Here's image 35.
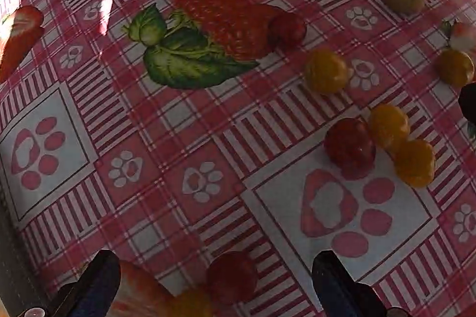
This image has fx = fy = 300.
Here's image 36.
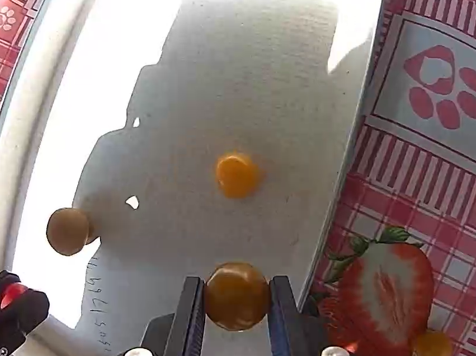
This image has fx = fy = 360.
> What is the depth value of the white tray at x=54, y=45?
The camera is separated from the white tray at x=54, y=45 by 8.6 inches.
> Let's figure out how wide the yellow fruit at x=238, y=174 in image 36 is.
The yellow fruit at x=238, y=174 in image 36 is roughly 0.8 inches across.
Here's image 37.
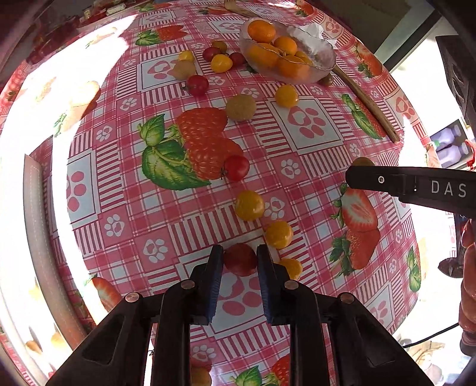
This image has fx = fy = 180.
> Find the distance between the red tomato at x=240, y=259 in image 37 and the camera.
The red tomato at x=240, y=259 in image 37 lies at roughly 4.8 inches from the camera.
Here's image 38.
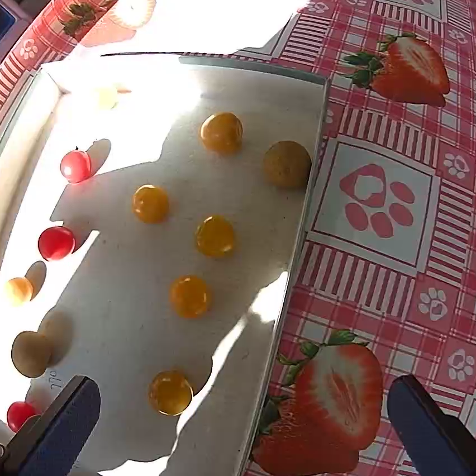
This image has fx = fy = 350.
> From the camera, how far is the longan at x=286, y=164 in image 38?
As far as I can tell, the longan at x=286, y=164 in image 38 is 6.8 inches from the camera.
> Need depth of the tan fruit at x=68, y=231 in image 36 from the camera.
In camera coordinates, the tan fruit at x=68, y=231 in image 36 has a depth of 7.5 inches.
